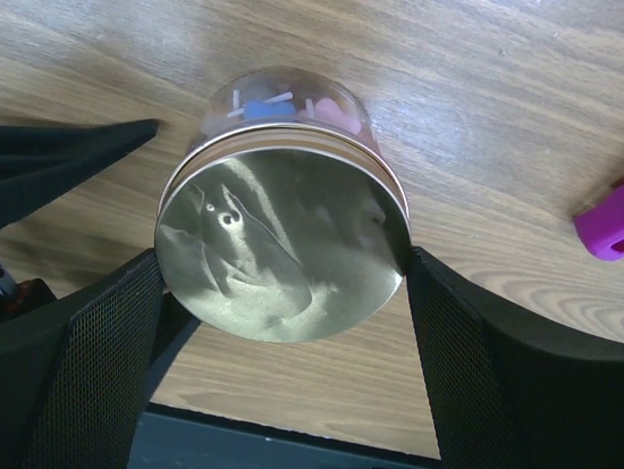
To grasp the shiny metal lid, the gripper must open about 8 cm.
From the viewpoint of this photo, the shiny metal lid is 13 cm away.
